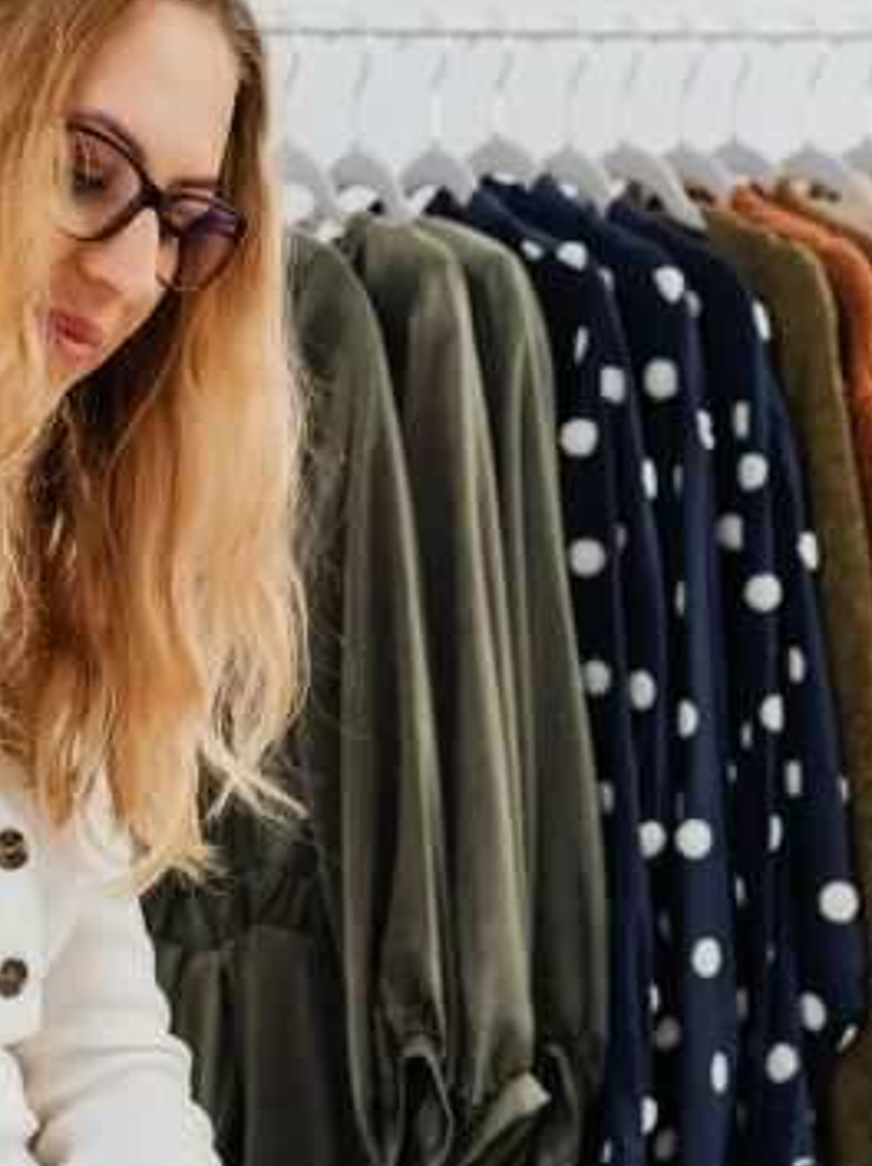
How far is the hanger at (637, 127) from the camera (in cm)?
218.4
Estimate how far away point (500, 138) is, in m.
2.19
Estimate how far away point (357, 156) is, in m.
2.13
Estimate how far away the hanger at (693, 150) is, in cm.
226.4
